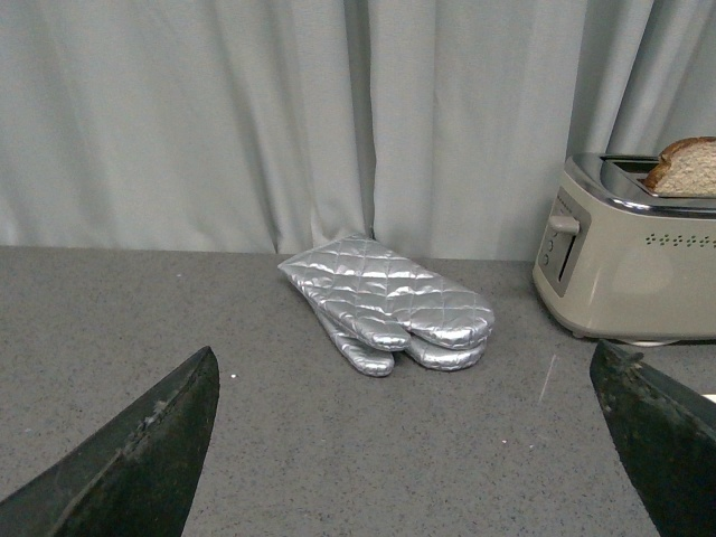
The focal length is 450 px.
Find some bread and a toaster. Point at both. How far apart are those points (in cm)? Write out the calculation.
Bread: at (685, 172), depth ≈ 45.1 cm
Toaster: at (624, 269), depth ≈ 47.2 cm
Gap across the image ≈ 11.0 cm
Depth gap = 47.2 - 45.1 = 2.1 cm
Distance = sqrt(gap across the image^2 + depth gap^2) = sqrt(11.0^2 + 2.1^2) = 11.2 cm
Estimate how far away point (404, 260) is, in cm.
61.1
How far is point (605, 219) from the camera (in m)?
0.46
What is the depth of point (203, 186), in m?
0.64
